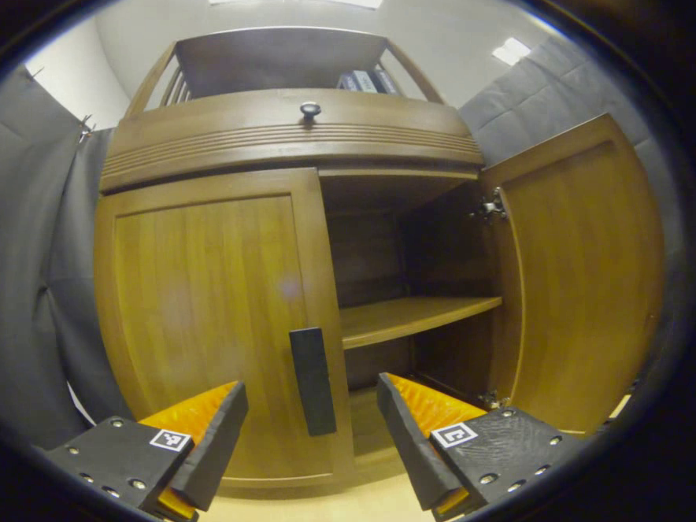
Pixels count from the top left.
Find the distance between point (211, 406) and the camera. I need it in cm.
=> 9.2
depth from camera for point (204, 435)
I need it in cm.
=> 6.5
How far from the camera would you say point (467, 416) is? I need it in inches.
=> 3.3
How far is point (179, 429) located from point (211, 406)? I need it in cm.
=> 2.9
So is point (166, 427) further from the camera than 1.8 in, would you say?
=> yes
